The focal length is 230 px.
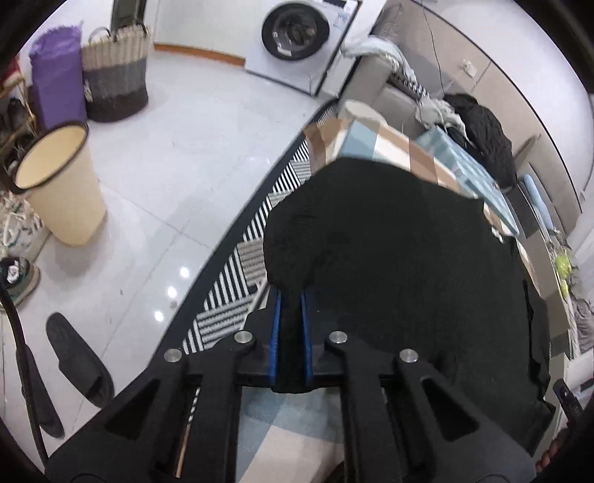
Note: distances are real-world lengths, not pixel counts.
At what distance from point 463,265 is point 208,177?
0.90 metres

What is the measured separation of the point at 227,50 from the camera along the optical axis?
1570mm

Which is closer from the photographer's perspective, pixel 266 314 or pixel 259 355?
pixel 259 355

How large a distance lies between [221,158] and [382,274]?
95.4 cm

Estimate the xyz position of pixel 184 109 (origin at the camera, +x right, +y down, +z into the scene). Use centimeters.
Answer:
(-62.4, -74.2, 108.8)

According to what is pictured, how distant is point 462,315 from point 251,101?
5.182 ft

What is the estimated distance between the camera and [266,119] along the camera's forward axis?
1.25m

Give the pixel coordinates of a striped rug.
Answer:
(238, 275)

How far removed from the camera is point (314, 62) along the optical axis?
1.40 meters

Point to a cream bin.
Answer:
(59, 182)

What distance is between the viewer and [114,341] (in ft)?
1.51

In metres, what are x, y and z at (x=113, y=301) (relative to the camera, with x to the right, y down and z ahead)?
(-0.532, 0.195, 0.516)

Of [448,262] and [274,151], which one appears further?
[274,151]

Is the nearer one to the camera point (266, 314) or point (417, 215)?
point (266, 314)

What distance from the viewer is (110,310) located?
49.8 centimetres

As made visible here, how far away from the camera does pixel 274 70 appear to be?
1541mm

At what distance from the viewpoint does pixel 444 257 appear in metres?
0.21

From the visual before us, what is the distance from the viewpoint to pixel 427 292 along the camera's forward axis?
0.580ft

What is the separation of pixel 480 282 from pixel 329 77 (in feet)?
5.83
